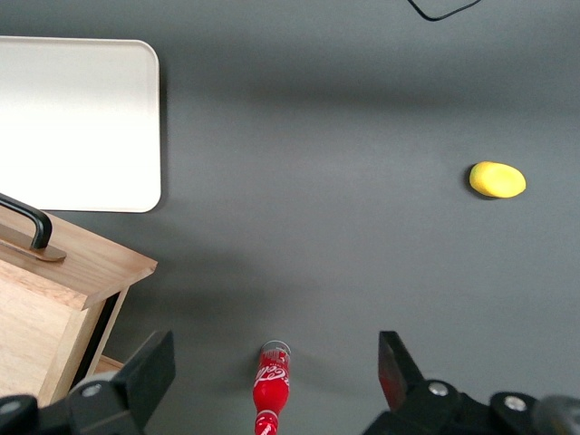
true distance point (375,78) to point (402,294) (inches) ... 14.3
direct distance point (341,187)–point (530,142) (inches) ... 12.7
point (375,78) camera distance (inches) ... 22.0
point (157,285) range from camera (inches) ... 23.5
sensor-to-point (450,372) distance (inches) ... 24.3
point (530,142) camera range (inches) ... 22.5
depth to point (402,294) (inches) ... 23.7
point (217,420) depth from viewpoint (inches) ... 24.6
